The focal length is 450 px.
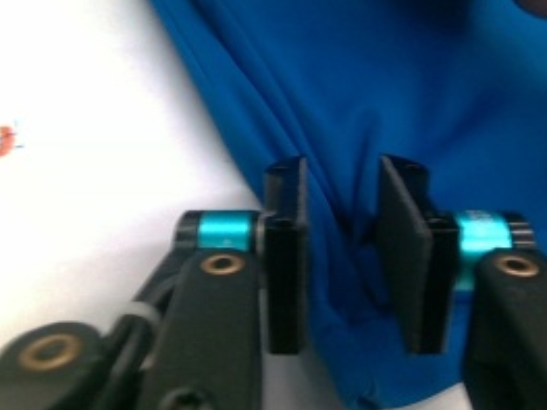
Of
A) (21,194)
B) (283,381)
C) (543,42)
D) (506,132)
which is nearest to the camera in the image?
(283,381)

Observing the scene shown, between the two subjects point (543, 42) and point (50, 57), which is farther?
point (543, 42)

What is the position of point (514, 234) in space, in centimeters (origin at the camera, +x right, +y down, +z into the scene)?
(4.3, 0.5, 7.8)

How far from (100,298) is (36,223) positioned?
0.02 m

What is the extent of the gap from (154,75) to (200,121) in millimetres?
26

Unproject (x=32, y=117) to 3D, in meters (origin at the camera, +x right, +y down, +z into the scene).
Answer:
(-0.062, -0.023, 0.119)

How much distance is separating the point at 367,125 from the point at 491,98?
0.05m

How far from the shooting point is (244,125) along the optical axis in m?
0.11

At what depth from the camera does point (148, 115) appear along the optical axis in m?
0.13

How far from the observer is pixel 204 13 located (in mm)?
133

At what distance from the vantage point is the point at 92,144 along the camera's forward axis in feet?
0.39

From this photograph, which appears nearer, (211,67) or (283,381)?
(283,381)

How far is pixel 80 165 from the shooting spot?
0.11 metres

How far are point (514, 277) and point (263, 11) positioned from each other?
0.11 meters

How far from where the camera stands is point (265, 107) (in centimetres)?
11.3

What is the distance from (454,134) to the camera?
124 mm

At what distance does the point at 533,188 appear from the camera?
12.0cm

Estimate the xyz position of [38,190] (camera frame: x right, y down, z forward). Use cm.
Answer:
(-5.5, -0.4, 10.9)

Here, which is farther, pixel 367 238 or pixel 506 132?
pixel 506 132

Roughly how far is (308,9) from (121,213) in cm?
9.0

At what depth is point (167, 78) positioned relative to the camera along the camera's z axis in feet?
0.43

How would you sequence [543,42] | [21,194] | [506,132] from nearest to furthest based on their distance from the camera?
[21,194]
[506,132]
[543,42]
